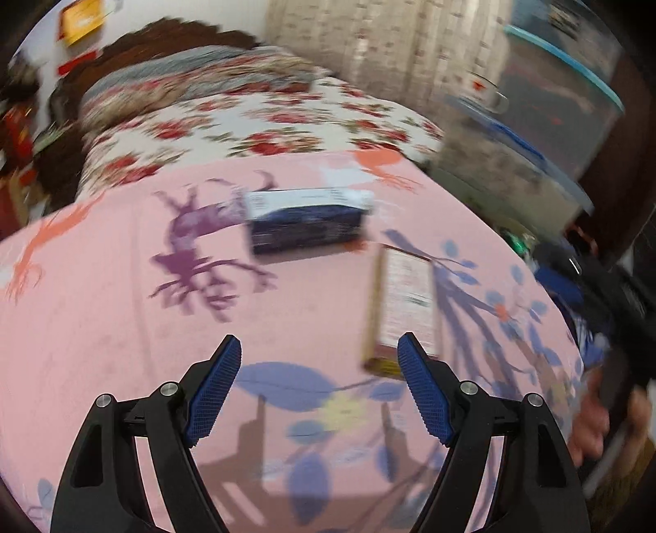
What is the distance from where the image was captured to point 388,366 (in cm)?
17.1

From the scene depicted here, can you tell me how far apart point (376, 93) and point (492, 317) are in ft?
4.962

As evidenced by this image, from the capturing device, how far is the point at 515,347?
219mm

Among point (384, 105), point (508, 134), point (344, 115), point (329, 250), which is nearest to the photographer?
point (329, 250)

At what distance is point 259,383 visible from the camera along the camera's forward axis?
160 mm

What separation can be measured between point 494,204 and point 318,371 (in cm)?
61.5

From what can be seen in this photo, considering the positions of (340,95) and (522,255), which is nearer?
(522,255)

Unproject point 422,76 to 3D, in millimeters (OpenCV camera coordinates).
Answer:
(533, -1058, 938)

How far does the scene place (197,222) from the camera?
10.10 inches

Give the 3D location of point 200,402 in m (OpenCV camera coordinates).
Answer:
(-0.039, 0.041, 0.067)

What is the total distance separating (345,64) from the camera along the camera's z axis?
1.209 metres

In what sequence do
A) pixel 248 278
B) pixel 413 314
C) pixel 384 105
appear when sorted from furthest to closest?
pixel 384 105 > pixel 248 278 > pixel 413 314

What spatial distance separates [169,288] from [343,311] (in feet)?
0.512

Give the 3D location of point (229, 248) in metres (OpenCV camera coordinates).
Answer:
(-0.092, -0.027, 0.238)

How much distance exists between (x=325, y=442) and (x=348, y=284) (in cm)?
14.0

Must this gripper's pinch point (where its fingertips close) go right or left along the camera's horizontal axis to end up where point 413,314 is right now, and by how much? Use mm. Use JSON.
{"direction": "right", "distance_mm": 75}

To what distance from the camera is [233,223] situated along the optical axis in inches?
10.39

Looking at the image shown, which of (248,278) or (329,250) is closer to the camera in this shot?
(248,278)

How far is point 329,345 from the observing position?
0.190 m

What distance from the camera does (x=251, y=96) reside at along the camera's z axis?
0.967 meters

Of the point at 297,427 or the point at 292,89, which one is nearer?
the point at 297,427

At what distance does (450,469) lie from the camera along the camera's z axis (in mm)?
40

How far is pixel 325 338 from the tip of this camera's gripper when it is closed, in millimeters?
64

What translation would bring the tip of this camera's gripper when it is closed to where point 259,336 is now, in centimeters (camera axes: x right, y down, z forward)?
(-4.7, 1.1, 5.3)

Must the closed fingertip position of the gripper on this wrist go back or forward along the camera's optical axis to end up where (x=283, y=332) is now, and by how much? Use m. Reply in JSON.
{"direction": "forward", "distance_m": 0.059}

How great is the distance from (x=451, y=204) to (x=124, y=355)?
1.629ft

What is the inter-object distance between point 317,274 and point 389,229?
12.8 cm
